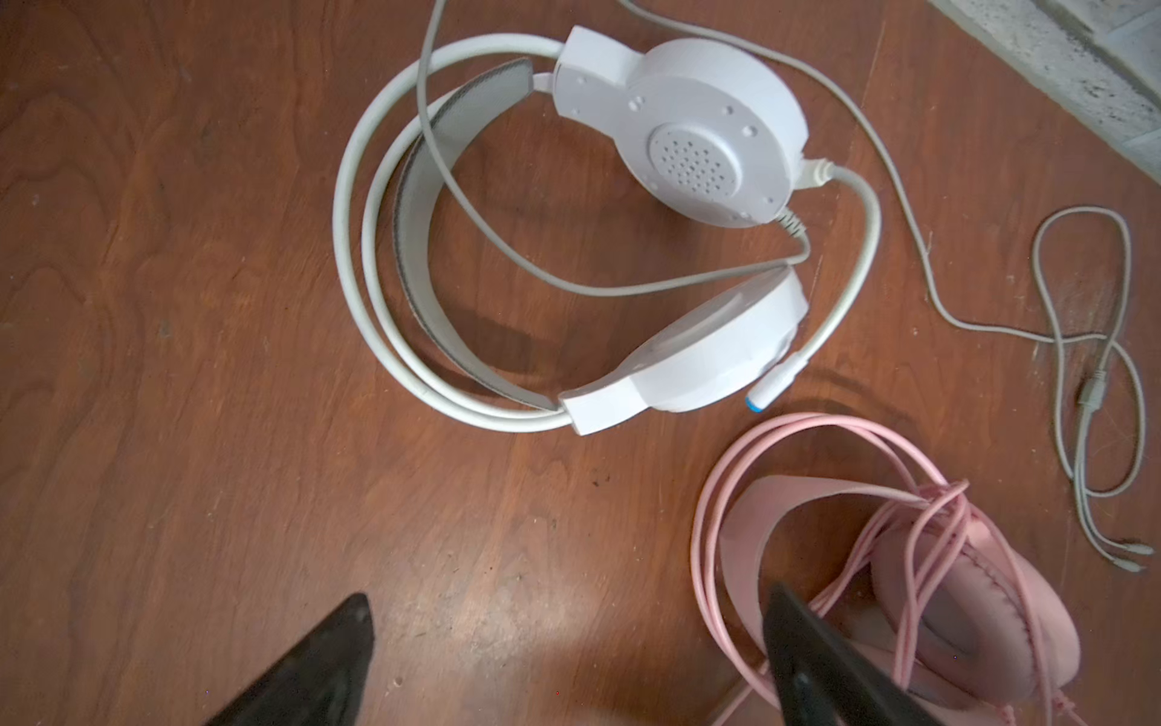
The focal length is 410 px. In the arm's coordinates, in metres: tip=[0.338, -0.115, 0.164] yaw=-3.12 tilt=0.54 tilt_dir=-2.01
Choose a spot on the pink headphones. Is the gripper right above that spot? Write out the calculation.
Pink headphones: at (977, 616)
Spot straight below the gripper: (500, 472)
Error right in the image: about 0.270 m
Error up in the image: about -0.079 m
Image right, in the arm's axes = (cos(yaw), sin(yaw)) = (cos(-3.12), sin(-3.12)) = (-1.000, -0.022)
Image up, in the arm's axes = (-sin(yaw), cos(yaw)) = (0.022, -1.000)
Move = error right * image right + error up * image up = 0.270 * (-1.000, -0.022) + (-0.079) * (0.022, -1.000) = (-0.272, 0.073) m
Goal = tip + move = (0.338, -0.115) + (-0.272, 0.073) = (0.066, -0.042) m
Distance to move = sqrt((-0.272)^2 + 0.073^2) = 0.282 m
Lined up (within 0.02 m)? 0.282 >= 0.02, so no
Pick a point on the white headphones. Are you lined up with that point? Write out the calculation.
White headphones: at (703, 122)
Spot straight below the gripper: (500, 472)
Error right in the image: about 0.083 m
Error up in the image: about 0.159 m
Image right, in the arm's axes = (cos(yaw), sin(yaw)) = (cos(-3.12), sin(-3.12)) = (-1.000, -0.022)
Image up, in the arm's axes = (-sin(yaw), cos(yaw)) = (0.022, -1.000)
Move = error right * image right + error up * image up = 0.083 * (-1.000, -0.022) + 0.159 * (0.022, -1.000) = (-0.080, -0.161) m
Goal = tip + move = (0.338, -0.115) + (-0.080, -0.161) = (0.258, -0.276) m
Distance to move = sqrt((-0.080)^2 + (-0.161)^2) = 0.180 m
Lined up (within 0.02 m)? 0.180 >= 0.02, so no
